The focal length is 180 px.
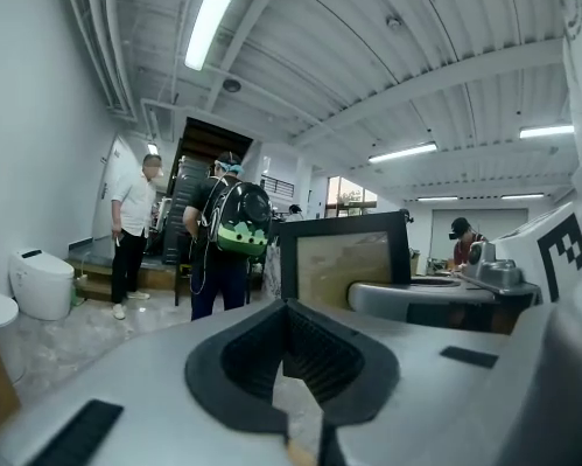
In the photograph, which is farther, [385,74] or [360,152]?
[360,152]

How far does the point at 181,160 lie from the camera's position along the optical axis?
2268mm

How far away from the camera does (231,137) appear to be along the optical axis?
2.800 meters

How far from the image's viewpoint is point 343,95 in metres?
1.780

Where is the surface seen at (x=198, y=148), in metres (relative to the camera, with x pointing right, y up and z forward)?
(-1.724, 1.555, 2.820)

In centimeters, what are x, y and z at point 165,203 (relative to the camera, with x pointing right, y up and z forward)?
(-237.8, 51.5, 284.4)

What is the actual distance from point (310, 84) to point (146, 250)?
135.81 inches

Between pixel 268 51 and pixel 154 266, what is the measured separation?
2.956m

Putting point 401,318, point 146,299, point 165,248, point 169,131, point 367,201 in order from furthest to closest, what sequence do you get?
point 367,201 → point 169,131 → point 165,248 → point 146,299 → point 401,318

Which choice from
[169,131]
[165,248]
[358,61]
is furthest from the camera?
[169,131]

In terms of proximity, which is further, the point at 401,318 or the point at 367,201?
the point at 367,201

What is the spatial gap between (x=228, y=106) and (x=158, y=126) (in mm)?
1469

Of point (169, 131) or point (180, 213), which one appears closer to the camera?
point (180, 213)

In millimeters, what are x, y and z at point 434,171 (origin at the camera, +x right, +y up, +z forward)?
(3309, 1340, 3270)

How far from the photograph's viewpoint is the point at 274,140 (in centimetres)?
278.6

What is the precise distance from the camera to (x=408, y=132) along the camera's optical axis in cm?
222.7

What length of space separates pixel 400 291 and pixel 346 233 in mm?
61

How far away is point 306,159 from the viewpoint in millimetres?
3334

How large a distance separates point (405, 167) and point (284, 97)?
122.41 inches

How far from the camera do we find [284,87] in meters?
1.755

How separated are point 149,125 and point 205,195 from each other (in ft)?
9.644

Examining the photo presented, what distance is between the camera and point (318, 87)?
1703 mm

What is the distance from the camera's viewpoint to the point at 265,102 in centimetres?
208.6
